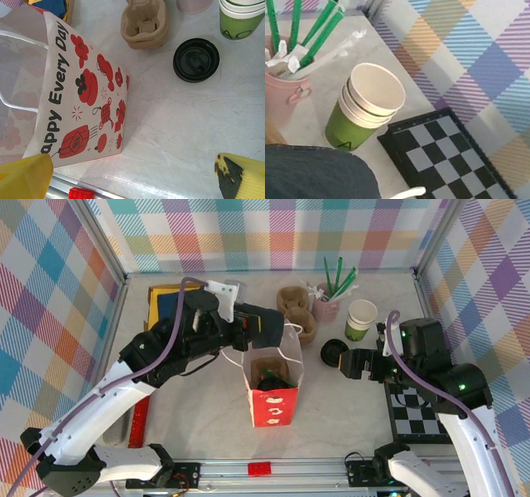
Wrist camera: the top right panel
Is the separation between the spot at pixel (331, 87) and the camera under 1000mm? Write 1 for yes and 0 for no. 1
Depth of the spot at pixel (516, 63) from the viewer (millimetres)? 739mm
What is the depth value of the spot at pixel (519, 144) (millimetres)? 757mm
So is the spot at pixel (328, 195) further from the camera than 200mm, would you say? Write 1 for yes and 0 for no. 0
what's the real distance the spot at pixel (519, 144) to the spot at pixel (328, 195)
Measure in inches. 28.5in
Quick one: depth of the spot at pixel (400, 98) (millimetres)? 521mm
